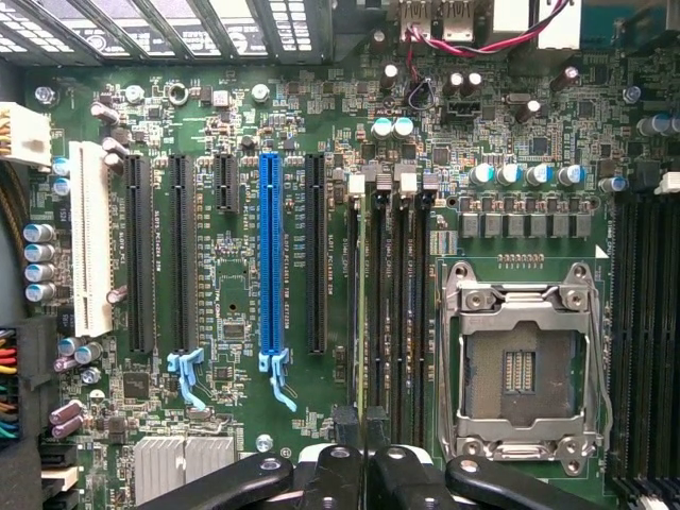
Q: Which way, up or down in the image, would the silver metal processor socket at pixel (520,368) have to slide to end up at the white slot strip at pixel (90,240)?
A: Up
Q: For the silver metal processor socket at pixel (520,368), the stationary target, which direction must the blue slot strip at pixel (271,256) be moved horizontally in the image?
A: Right
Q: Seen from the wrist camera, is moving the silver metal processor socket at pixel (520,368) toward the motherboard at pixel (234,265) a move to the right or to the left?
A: Left
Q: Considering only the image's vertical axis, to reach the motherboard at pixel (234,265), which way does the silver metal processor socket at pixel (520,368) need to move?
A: Up
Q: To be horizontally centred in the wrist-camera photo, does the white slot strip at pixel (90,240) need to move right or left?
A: Right
